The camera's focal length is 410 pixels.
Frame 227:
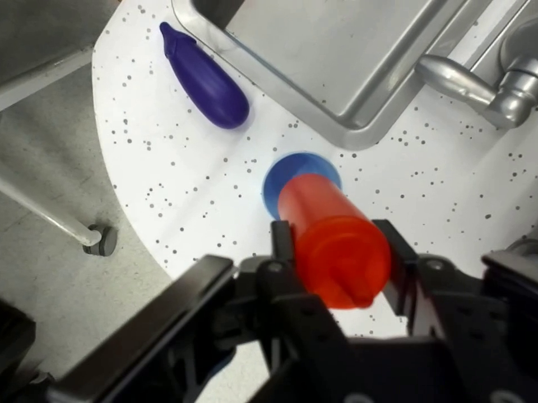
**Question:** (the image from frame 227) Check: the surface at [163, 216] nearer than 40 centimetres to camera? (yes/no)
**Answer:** yes

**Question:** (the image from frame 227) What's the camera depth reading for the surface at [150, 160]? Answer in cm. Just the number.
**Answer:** 30.7

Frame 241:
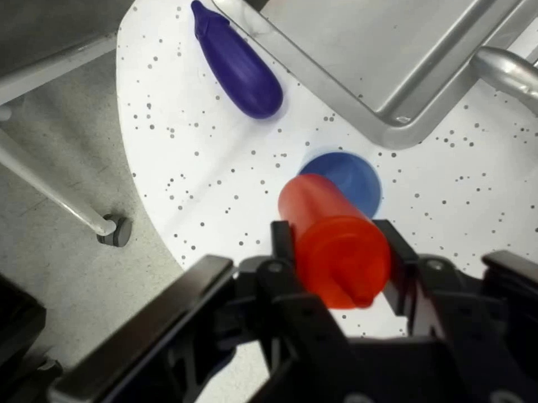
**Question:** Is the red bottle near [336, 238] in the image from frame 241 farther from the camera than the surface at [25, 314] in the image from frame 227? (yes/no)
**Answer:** no

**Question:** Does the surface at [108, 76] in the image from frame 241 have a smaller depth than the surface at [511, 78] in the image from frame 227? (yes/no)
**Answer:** no

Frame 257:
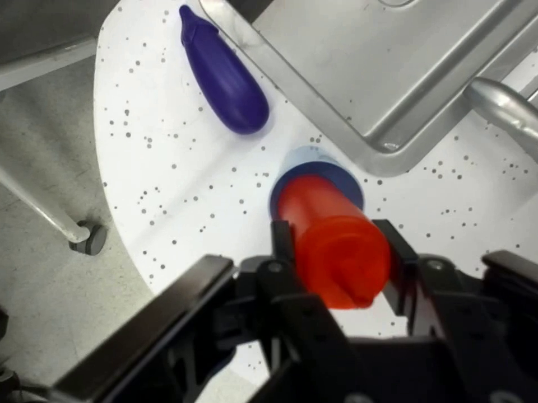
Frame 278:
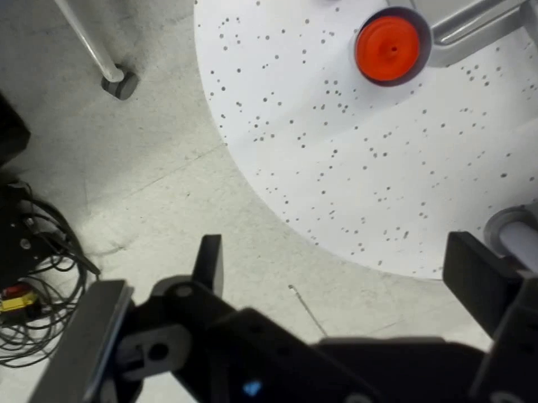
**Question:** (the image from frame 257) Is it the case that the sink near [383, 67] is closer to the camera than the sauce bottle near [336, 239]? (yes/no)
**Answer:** no

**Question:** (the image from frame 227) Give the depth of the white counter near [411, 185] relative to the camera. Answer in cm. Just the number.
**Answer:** 31.1

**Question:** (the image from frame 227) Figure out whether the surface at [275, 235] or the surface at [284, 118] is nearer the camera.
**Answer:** surface at [275, 235]

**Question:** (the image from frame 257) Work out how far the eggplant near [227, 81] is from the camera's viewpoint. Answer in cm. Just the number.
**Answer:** 23.8

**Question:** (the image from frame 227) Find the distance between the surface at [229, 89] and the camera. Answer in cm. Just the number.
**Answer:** 27.5

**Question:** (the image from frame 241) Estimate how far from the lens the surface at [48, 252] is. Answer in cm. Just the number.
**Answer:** 89.3

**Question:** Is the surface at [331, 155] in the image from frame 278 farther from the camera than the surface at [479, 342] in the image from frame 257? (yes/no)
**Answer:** yes

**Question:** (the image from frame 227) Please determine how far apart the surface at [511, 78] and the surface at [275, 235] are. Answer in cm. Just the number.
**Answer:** 19.6

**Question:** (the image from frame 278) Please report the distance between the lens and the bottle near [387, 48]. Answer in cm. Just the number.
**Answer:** 23.8

